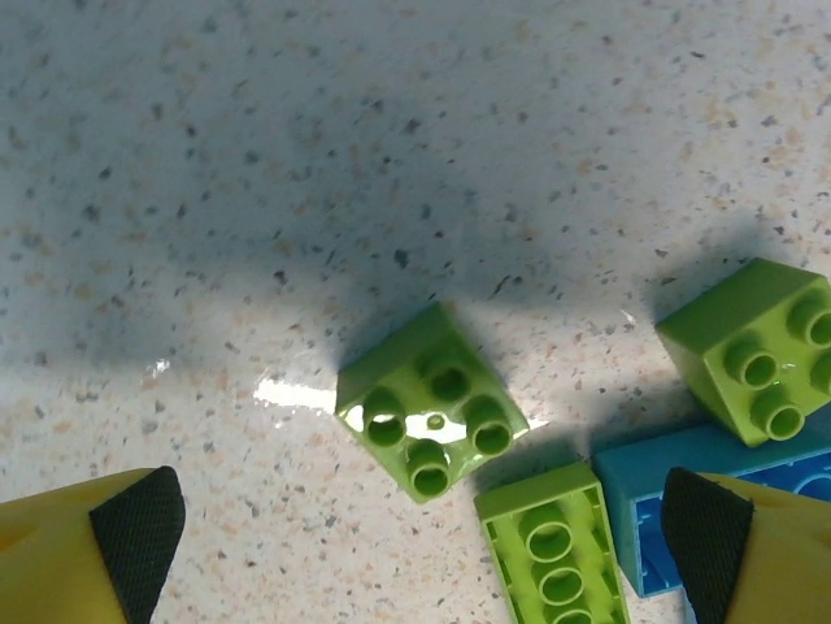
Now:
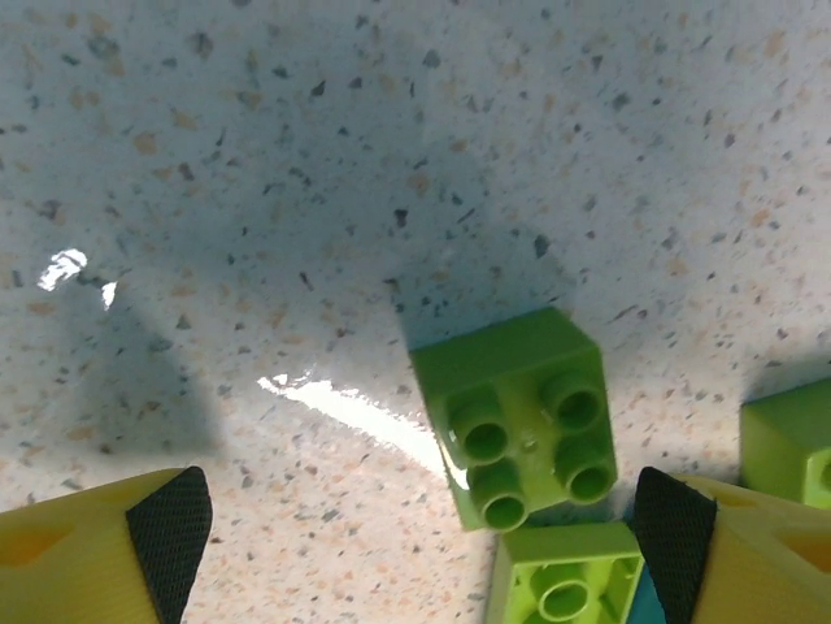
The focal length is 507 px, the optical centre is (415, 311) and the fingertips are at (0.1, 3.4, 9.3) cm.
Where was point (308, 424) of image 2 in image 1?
[281, 454]
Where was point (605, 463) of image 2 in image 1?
[495, 421]
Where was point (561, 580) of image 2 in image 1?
[536, 525]
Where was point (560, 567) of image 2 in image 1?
[528, 513]
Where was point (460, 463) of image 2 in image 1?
[378, 453]
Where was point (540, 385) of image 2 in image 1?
[420, 373]
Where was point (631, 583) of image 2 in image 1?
[601, 512]
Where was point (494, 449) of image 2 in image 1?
[396, 434]
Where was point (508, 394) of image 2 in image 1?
[400, 388]
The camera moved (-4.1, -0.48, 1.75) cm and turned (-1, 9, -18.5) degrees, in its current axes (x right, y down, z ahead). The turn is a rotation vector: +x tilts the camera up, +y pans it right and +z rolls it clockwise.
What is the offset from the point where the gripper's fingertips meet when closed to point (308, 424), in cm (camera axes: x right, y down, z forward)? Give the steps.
In image 1: (281, 454)
Lens distortion: small
Without the rotation = (281, 454) rotated by (1, -9, 18.5) degrees = (153, 387)
Shift in x = 153 - 308 = -155 px
Pixels from centre = 153 - 415 = -262 px
Depth = (focal length × move right - pixels from centre × move ahead) / shift = (507 × (-4.1) - (-262) × 1.75) / (-155) = (-2078.7 - (-458.5)) / (-155) = -1620.2 / (-155) = 10.5 cm
Right of the camera = (x - centre x) × depth / focal length = (308 - 415) × 10.5 / 507 = -2.2 cm
Down from the camera = (y - centre y) × depth / focal length = (424 - 311) × 10.5 / 507 = 2.3 cm
From the fingertips = (right, down, depth) - fingertips = (-2.2, 2.3, 10.5) - (0.1, 3.4, 9.3) = (-2.3, -1.1, 1.2) cm
Between the fingers? no
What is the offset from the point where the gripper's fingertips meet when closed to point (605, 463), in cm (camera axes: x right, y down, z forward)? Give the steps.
In image 1: (495, 421)
Lens distortion: small
Without the rotation = (495, 421) rotated by (1, -9, 18.5) degrees = (379, 418)
Shift in x = 379 - 605 = -226 px
Pixels from centre = 379 - 415 = -36 px
Depth = (focal length × move right - pixels from centre × move ahead) / shift = (507 × (-4.1) - (-36) × 1.75) / (-226) = (-2078.7 - (-63)) / (-226) = -2015.7 / (-226) = 8.9 cm
Right of the camera = (x - centre x) × depth / focal length = (605 - 415) × 8.9 / 507 = 3.3 cm
Down from the camera = (y - centre y) × depth / focal length = (463 - 311) × 8.9 / 507 = 2.7 cm
From the fingertips = (right, down, depth) - fingertips = (3.3, 2.7, 8.9) - (0.1, 3.4, 9.3) = (3.2, -0.7, -0.4) cm
Between the fingers? maybe
